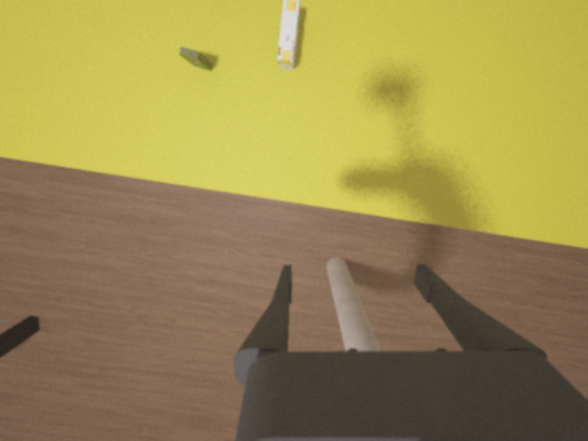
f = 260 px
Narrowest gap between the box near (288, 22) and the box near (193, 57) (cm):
10.1
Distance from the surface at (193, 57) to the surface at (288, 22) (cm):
13.2
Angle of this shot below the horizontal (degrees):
74
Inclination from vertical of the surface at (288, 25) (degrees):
90
